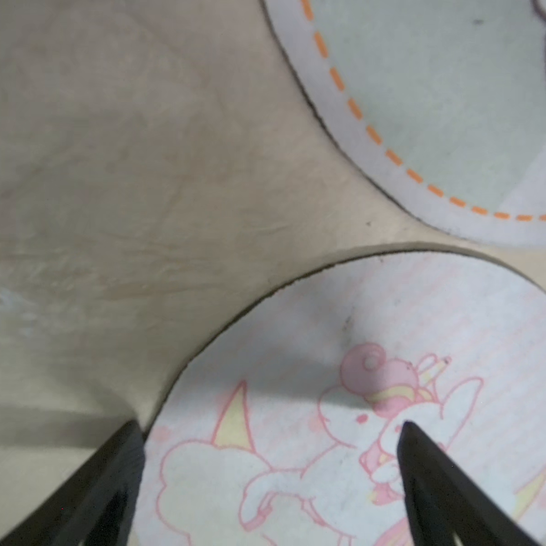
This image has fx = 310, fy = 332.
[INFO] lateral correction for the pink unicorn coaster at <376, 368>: right
